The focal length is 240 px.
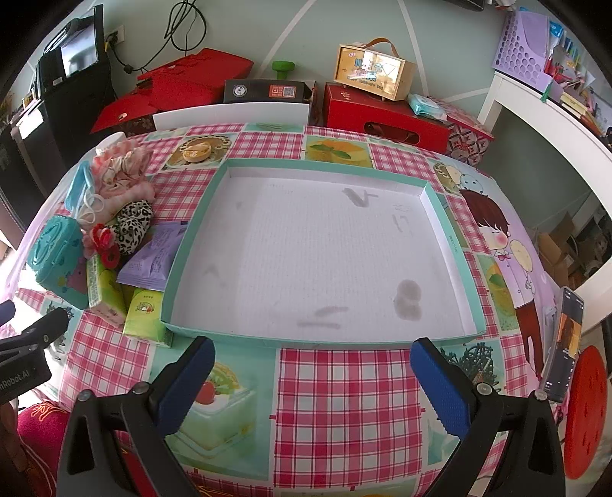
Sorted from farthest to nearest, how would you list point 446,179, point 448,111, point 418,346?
point 448,111 > point 446,179 > point 418,346

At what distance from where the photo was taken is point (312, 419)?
0.157 m

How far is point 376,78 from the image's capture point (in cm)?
46.0

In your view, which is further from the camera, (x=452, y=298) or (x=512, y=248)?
(x=512, y=248)

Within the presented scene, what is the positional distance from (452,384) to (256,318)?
0.166 meters

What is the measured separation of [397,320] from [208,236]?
216mm

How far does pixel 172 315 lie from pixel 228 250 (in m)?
0.090

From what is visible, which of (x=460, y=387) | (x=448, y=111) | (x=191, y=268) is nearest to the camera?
(x=460, y=387)

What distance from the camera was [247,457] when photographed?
13.3 cm

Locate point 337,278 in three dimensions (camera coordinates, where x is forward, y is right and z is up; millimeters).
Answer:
(228, 26, -9)

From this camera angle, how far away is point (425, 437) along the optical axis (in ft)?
0.479

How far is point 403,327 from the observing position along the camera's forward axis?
20.5cm

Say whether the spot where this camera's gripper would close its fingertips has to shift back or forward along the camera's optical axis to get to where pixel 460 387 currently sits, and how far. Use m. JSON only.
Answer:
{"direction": "back", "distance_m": 0.066}

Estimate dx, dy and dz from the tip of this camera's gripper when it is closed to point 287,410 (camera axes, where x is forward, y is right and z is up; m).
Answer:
(0.030, -0.019, -0.074)

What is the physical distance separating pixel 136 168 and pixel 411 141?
0.596m

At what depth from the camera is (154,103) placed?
0.389 m

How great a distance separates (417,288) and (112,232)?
31.9 cm

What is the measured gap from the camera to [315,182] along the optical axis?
12.13 inches

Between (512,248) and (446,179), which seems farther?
(446,179)

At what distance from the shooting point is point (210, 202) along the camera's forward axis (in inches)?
10.12

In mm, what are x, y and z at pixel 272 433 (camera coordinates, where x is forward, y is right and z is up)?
(147, -29, -127)

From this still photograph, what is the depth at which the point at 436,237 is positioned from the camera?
0.905 feet

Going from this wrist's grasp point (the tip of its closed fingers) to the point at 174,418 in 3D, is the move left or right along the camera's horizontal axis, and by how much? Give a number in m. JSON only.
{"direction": "left", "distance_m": 0.049}

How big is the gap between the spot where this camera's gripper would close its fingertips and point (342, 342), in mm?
59

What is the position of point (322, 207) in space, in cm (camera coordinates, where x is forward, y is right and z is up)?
(28.3, 1.5, 7.7)

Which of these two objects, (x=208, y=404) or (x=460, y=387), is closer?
(x=460, y=387)

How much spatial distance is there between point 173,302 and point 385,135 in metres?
0.571
